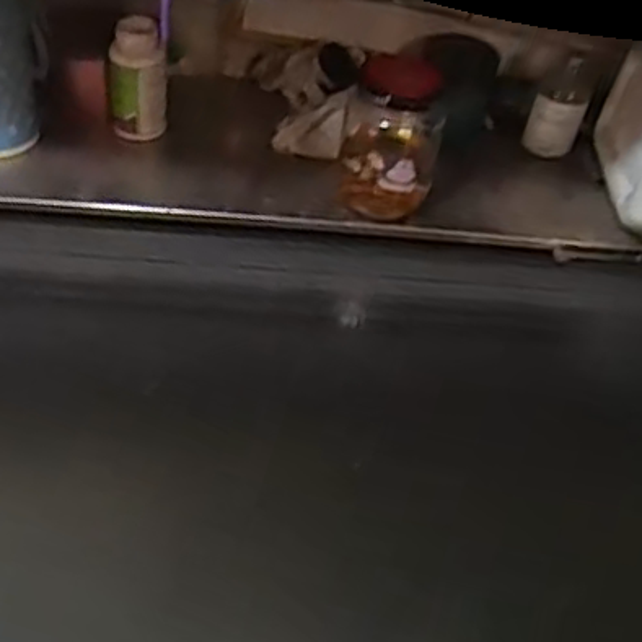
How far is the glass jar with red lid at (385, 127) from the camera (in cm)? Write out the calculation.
Opposite edges: (407, 54), (376, 220)
Actual span ≈ 14.1 cm
Span in the image = sqrt((407 - 376)^2 + (220 - 54)^2) = 169 px
Focal length ≈ 930 px
Distance = focal length * actual span / span in the image = 930 * 14.1 / 169 = 77.6 cm
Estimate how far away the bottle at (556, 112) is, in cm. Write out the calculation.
Opposite edges: (579, 55), (540, 157)
Actual span ≈ 10.2 cm
Span in the image = sqrt((579 - 540)^2 + (157 - 55)^2) = 109 px
Distance = focal length * actual span / span in the image = 930 * 10.2 / 109 = 87.0 cm
